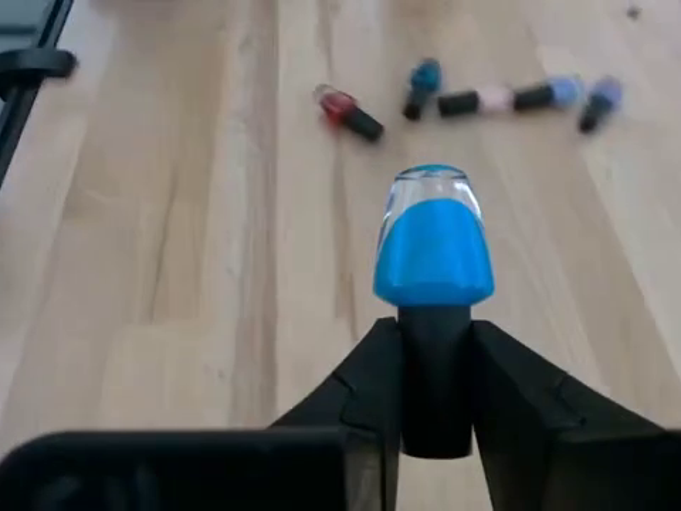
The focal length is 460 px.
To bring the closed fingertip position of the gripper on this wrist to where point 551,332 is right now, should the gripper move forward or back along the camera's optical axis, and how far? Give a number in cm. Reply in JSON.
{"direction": "forward", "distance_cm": 15.7}

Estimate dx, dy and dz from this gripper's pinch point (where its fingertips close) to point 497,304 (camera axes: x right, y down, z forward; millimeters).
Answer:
(75, 11, 167)

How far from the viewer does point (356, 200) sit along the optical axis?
315 mm

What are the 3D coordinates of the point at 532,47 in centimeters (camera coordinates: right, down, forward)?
(17.6, -19.0, 40.4)

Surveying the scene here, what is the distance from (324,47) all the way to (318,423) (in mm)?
394

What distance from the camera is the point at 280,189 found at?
12.58 inches

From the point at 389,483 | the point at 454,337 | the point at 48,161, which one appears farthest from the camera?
the point at 48,161

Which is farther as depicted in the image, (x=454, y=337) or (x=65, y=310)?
(x=65, y=310)

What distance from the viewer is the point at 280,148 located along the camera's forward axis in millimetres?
340

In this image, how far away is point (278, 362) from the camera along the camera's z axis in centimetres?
25.8

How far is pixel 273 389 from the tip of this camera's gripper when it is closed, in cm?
16.3

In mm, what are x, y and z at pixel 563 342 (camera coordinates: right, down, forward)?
(133, 52, 261)

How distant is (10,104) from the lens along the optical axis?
357 millimetres

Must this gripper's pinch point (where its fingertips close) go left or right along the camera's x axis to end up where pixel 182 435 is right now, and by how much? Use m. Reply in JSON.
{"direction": "left", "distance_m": 0.034}

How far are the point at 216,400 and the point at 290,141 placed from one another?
188 mm

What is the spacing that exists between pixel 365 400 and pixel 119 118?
35.2cm

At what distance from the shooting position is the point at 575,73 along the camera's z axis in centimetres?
38.6

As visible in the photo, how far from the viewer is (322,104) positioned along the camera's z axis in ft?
1.152

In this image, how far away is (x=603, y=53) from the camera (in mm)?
402

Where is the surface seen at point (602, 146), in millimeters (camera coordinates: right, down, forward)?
(206, -85, 342)

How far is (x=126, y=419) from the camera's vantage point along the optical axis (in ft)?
0.799

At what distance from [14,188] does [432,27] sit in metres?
0.352

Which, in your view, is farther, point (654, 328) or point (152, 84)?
point (152, 84)

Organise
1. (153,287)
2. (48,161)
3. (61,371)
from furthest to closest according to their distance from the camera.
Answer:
(48,161)
(153,287)
(61,371)

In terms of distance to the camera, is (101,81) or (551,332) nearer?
(551,332)

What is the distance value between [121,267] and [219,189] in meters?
0.078

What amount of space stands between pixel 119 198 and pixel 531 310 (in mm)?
274
